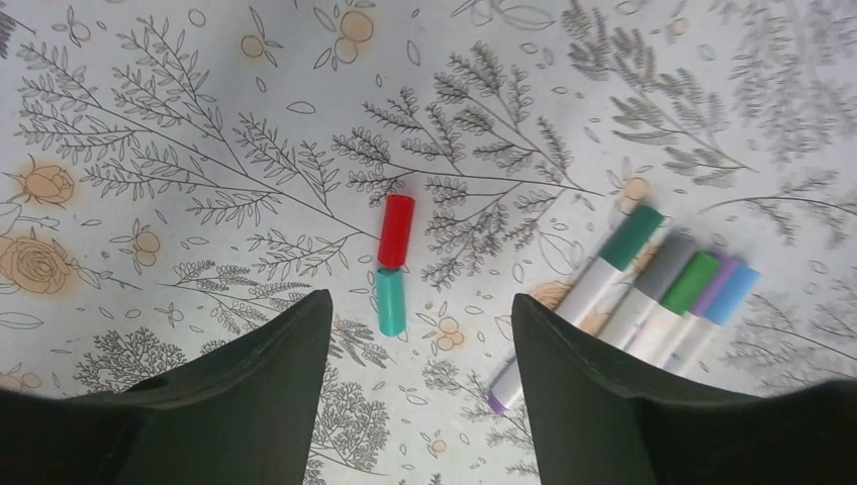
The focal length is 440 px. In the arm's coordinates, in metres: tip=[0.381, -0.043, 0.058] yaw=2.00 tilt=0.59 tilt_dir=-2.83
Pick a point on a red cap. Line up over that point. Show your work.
Red cap: at (400, 202)
Going straight down, the gripper lands at: (417, 255)
Gap right in the picture ≈ -0.007 m
Gap up in the picture ≈ 0.026 m
Picture right, in the arm's axes = (cos(yaw), sin(yaw)) = (cos(2.00), sin(2.00)) = (-0.416, 0.909)
Picture up, in the arm's axes = (-sin(yaw), cos(yaw)) = (-0.909, -0.416)
Move = gap right · picture right + gap up · picture up = -0.007 · (-0.416, 0.909) + 0.026 · (-0.909, -0.416) = (-0.021, -0.017) m
Goal = tip + move = (0.381, -0.043) + (-0.021, -0.017) = (0.360, -0.060) m
Length of the move = √((-0.021)² + (-0.017)²) = 0.027 m
Lined up to begin with (within 0.02 m)? 0.027 ≥ 0.02, so no
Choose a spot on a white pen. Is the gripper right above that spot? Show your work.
White pen: at (602, 275)
Going straight down, the gripper lands at: (417, 255)
Gap right in the picture ≈ 0.084 m
Gap up in the picture ≈ -0.008 m
Picture right, in the arm's axes = (cos(yaw), sin(yaw)) = (cos(2.00), sin(2.00)) = (-0.416, 0.909)
Picture up, in the arm's axes = (-sin(yaw), cos(yaw)) = (-0.909, -0.416)
Move = gap right · picture right + gap up · picture up = 0.084 · (-0.416, 0.909) + (-0.008) · (-0.909, -0.416) = (-0.028, 0.080) m
Goal = tip + move = (0.381, -0.043) + (-0.028, 0.080) = (0.353, 0.037) m
Length of the move = √((-0.028)² + 0.080²) = 0.085 m
Lined up (within 0.02 m)? 0.085 ≥ 0.02, so no
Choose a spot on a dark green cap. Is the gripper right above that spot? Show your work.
Dark green cap: at (703, 265)
Going straight down, the gripper lands at: (417, 255)
Gap right in the picture ≈ 0.129 m
Gap up in the picture ≈ -0.003 m
Picture right, in the arm's axes = (cos(yaw), sin(yaw)) = (cos(2.00), sin(2.00)) = (-0.416, 0.909)
Picture up, in the arm's axes = (-sin(yaw), cos(yaw)) = (-0.909, -0.416)
Move = gap right · picture right + gap up · picture up = 0.129 · (-0.416, 0.909) + (-0.003) · (-0.909, -0.416) = (-0.051, 0.119) m
Goal = tip + move = (0.381, -0.043) + (-0.051, 0.119) = (0.330, 0.076) m
Length of the move = √((-0.051)² + 0.119²) = 0.129 m
Lined up (within 0.02 m)? 0.129 ≥ 0.02, so no
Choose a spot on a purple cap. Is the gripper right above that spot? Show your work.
Purple cap: at (730, 265)
Going straight down, the gripper lands at: (417, 255)
Gap right in the picture ≈ 0.144 m
Gap up in the picture ≈ -0.004 m
Picture right, in the arm's axes = (cos(yaw), sin(yaw)) = (cos(2.00), sin(2.00)) = (-0.416, 0.909)
Picture up, in the arm's axes = (-sin(yaw), cos(yaw)) = (-0.909, -0.416)
Move = gap right · picture right + gap up · picture up = 0.144 · (-0.416, 0.909) + (-0.004) · (-0.909, -0.416) = (-0.056, 0.133) m
Goal = tip + move = (0.381, -0.043) + (-0.056, 0.133) = (0.325, 0.090) m
Length of the move = √((-0.056)² + 0.133²) = 0.144 m
Lined up (within 0.02 m)? 0.144 ≥ 0.02, so no
